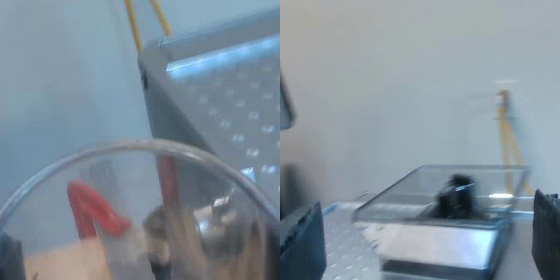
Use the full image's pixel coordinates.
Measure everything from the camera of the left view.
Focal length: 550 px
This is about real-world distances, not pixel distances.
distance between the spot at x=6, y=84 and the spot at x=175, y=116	84.3 cm
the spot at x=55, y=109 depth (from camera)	119.1 cm
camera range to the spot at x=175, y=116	35.5 cm
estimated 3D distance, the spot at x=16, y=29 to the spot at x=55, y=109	19.1 cm
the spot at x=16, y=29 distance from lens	108.9 cm
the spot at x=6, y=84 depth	113.6 cm
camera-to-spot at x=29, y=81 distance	114.7 cm
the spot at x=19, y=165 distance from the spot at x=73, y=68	25.6 cm
